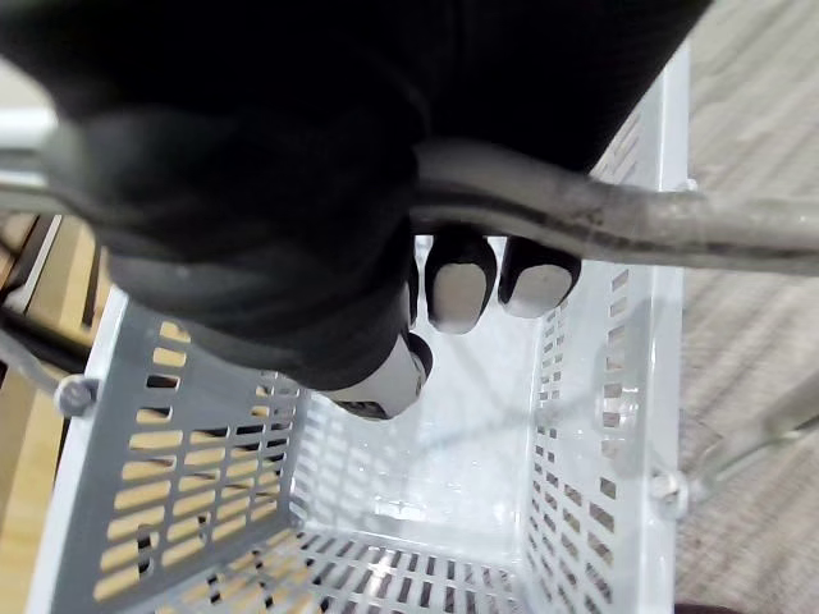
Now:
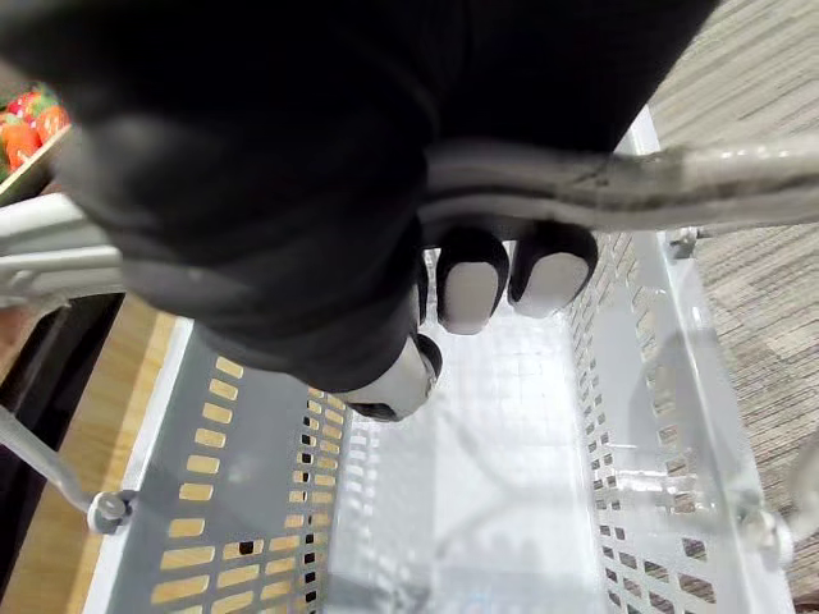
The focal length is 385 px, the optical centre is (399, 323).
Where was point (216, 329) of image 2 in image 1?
on the gripper
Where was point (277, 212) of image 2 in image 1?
on the gripper
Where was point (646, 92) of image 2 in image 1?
on the gripper
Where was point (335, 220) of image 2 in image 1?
on the gripper
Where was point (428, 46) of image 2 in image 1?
on the gripper
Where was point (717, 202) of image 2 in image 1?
on the gripper
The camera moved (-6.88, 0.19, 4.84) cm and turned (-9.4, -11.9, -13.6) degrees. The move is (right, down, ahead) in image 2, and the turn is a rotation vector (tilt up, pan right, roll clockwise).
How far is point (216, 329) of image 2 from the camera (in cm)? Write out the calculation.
Match in image 1: it moves with the camera, so can't triangulate
Estimated depth ≈ 6.4 cm
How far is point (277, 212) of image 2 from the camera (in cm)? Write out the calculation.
Match in image 1: it moves with the camera, so can't triangulate
Estimated depth ≈ 4.8 cm
